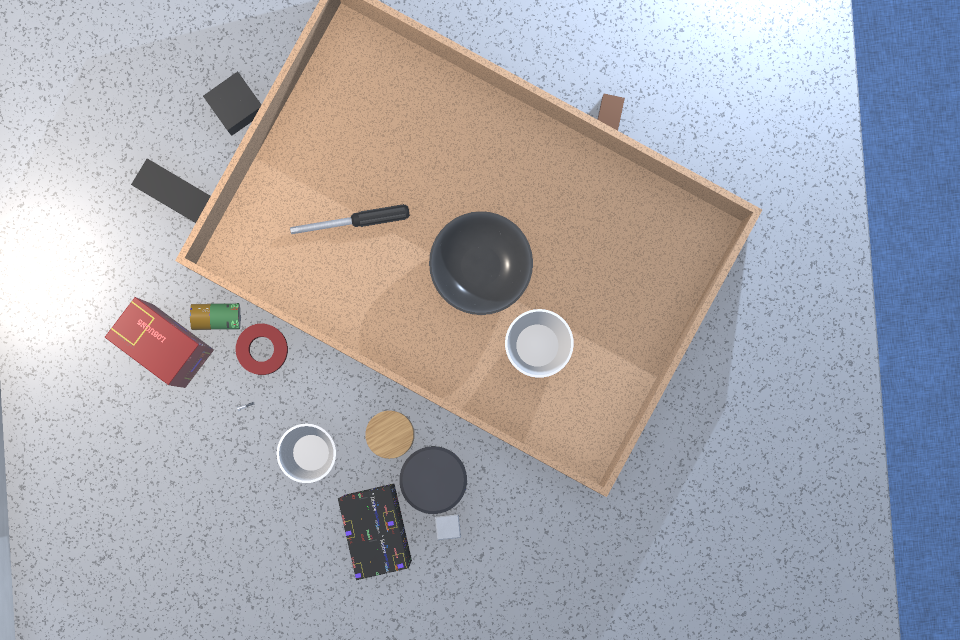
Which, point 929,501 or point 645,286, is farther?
point 929,501

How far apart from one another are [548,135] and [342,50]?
11.21 inches

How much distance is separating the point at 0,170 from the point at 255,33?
36.9 cm

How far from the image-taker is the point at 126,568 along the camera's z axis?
291.1cm

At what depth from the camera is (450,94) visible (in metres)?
2.940

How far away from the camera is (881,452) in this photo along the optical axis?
2.924 metres

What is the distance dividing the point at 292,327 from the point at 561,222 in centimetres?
36.7

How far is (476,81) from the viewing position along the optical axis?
2.941 metres

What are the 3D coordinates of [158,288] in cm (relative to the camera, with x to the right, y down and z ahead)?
(-40.9, -4.0, 292.8)

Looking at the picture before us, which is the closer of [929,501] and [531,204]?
[531,204]

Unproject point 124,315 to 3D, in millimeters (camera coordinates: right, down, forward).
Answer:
(-426, -5, 2756)

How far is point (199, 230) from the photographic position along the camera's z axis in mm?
2812

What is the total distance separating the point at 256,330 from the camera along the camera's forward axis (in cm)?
290.7

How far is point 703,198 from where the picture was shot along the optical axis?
9.581ft

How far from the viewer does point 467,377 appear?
2.922m

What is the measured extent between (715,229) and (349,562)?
2.062 feet
